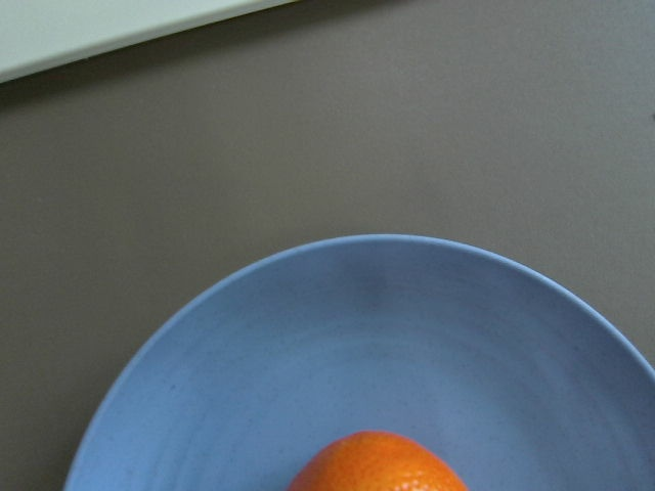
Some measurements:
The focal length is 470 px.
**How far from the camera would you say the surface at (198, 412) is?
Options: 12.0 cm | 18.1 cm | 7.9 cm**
18.1 cm

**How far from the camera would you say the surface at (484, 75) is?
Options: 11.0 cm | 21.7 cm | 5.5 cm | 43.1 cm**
21.7 cm

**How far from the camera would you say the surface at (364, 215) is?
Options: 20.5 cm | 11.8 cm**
20.5 cm

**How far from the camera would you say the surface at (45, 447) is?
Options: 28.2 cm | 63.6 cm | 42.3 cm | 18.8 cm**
18.8 cm

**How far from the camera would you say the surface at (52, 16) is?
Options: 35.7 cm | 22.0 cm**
22.0 cm

